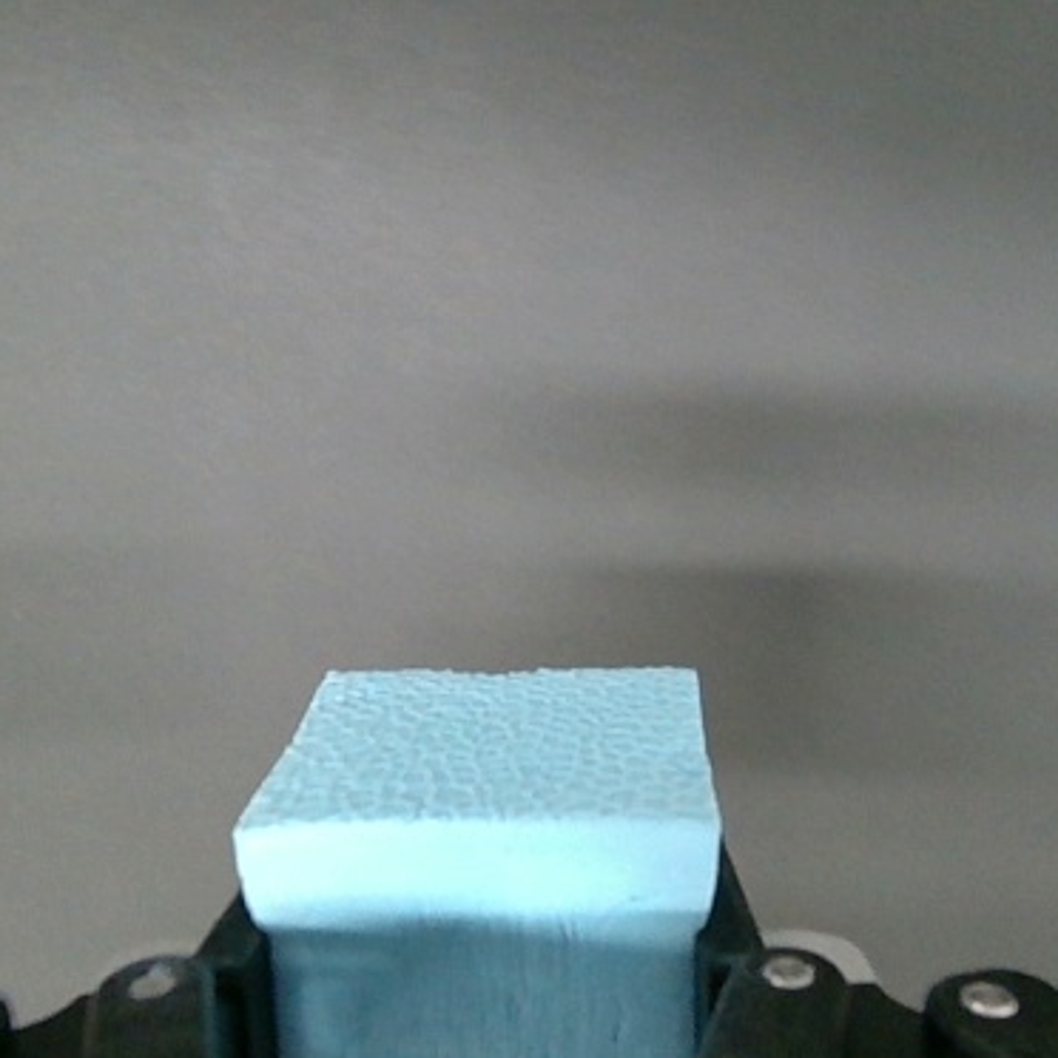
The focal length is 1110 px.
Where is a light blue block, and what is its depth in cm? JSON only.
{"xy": [479, 854], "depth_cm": 12.4}
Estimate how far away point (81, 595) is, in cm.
37.8
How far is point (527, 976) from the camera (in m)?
0.13
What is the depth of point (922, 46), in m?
0.34
